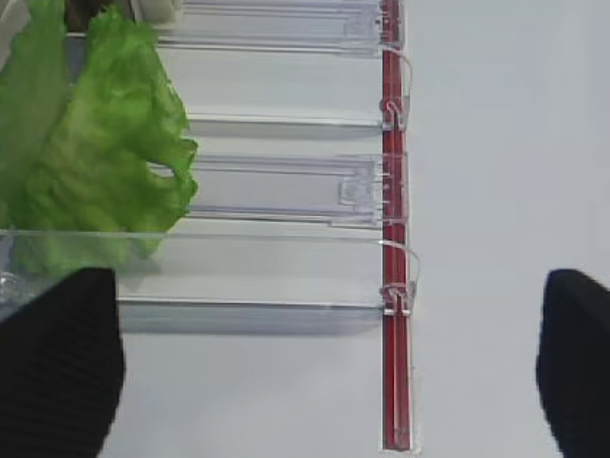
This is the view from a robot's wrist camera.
- Where would the red strip near <397, 268> land, top or bottom, once the image is given a quarter-turn clockwise?
[A] top [B] bottom
- B
- Told to pick the object farther left in the photo, which should the robot choose: the red strip near <397, 268> or the lettuce near <73, 142>?
[A] the lettuce [B] the red strip
- A
- Suppose the lettuce near <73, 142> gets flicked horizontally so it crosses the whole picture before leaving. Does it go right or left?
[A] right [B] left
- A
